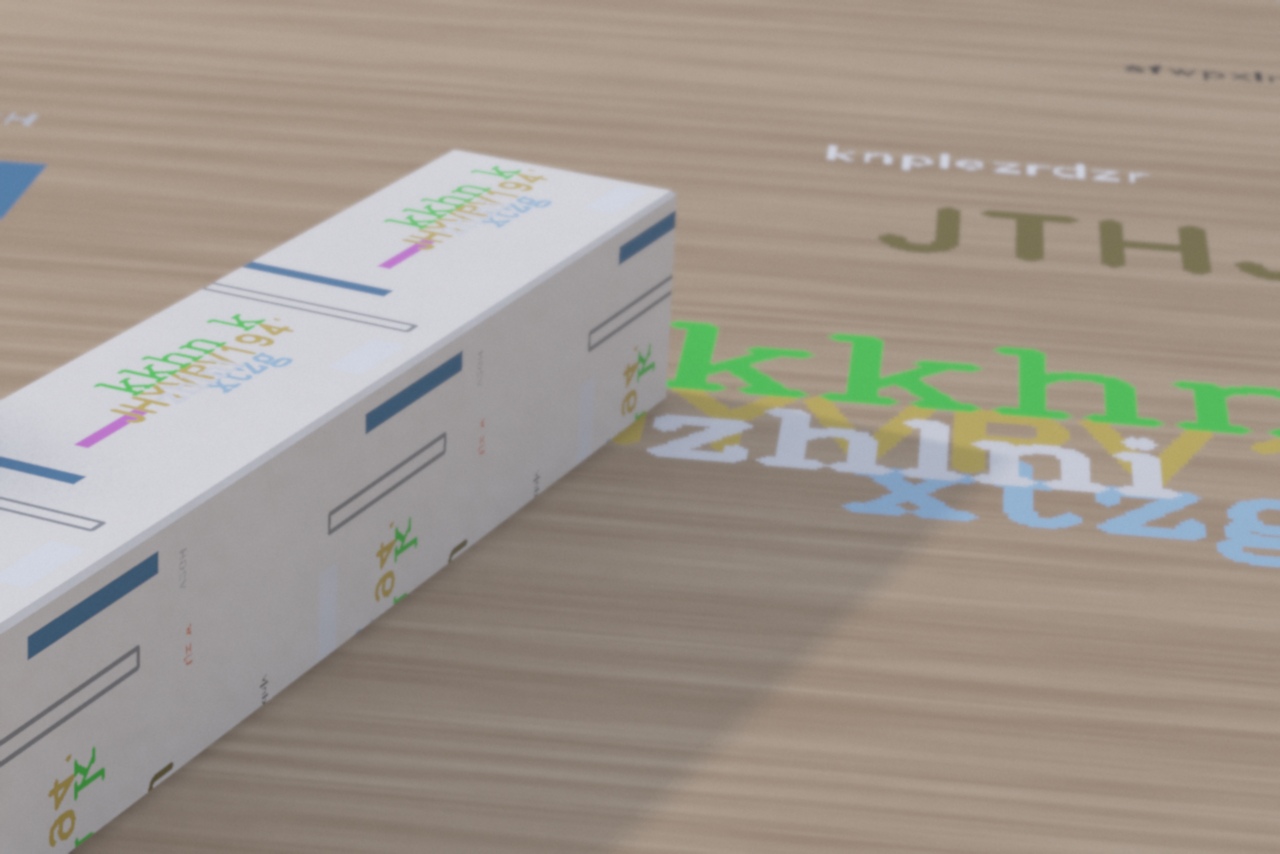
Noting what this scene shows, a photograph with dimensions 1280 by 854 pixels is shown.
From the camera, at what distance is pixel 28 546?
44.6 centimetres

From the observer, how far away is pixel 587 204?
58.2cm

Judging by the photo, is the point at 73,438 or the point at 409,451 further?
the point at 409,451

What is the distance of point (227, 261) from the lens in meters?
0.660

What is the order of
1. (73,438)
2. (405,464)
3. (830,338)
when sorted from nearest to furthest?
(73,438) < (405,464) < (830,338)

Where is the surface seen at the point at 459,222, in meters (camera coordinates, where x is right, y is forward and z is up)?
(-0.029, 0.570, 0.032)

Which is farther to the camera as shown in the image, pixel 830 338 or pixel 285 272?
pixel 830 338

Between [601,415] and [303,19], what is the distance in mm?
260

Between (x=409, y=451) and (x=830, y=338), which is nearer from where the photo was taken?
(x=409, y=451)

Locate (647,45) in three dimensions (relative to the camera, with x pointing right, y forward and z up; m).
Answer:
(0.002, 0.808, 0.086)

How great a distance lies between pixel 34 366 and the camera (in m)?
0.606

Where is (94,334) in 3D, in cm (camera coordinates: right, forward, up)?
(-9.4, 62.2, 1.6)

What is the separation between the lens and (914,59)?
0.808 meters

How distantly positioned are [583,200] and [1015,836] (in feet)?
0.519

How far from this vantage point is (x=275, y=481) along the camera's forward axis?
481 millimetres

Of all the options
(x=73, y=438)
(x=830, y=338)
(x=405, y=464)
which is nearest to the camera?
(x=73, y=438)

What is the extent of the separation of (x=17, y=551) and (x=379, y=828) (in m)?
0.059

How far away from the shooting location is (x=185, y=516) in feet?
1.509

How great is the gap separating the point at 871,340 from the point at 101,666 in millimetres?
223

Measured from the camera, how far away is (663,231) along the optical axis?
1.933ft

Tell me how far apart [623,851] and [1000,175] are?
30.2 centimetres

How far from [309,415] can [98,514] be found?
0.144ft

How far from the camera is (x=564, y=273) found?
0.555 m
